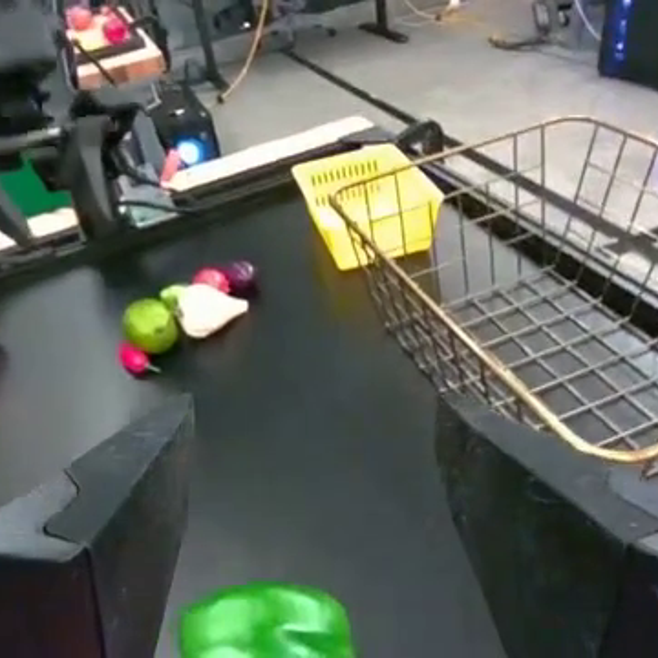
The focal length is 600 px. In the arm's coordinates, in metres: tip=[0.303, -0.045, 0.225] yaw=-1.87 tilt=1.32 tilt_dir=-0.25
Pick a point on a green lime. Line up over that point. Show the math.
Green lime: pixel (148, 320)
Where the gripper would land: below the image
Gap right in the image ~ -0.154 m
Gap up in the image ~ 0.334 m
Image right, in the arm's axes = (cos(yaw), sin(yaw)) = (cos(-1.87), sin(-1.87)) = (-0.295, -0.956)
Image up, in the arm's axes = (-sin(yaw), cos(yaw)) = (0.956, -0.295)
Move = gap right * image right + gap up * image up = -0.154 * (-0.295, -0.956) + 0.334 * (0.956, -0.295) = (0.365, 0.049) m
New position = tip + move = (0.303, -0.045) + (0.365, 0.049) = (0.668, 0.004) m
Distance to move = sqrt(0.365**2 + 0.049**2) = 0.368 m
Lined up already (within 0.02 m)? 0.368 >= 0.02, so no
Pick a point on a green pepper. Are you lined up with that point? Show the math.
Green pepper: pixel (262, 620)
Where the gripper would land: below the image
Gap right in the image ~ -0.048 m
Gap up in the image ~ 0.053 m
Image right, in the arm's axes = (cos(yaw), sin(yaw)) = (cos(-1.87), sin(-1.87)) = (-0.295, -0.956)
Image up, in the arm's axes = (-sin(yaw), cos(yaw)) = (0.956, -0.295)
Move = gap right * image right + gap up * image up = -0.048 * (-0.295, -0.956) + 0.053 * (0.956, -0.295) = (0.065, 0.030) m
New position = tip + move = (0.303, -0.045) + (0.065, 0.030) = (0.368, -0.015) m
Distance to move = sqrt(0.065**2 + 0.030**2) = 0.072 m
Lined up (within 0.02 m)? 0.072 >= 0.02, so no
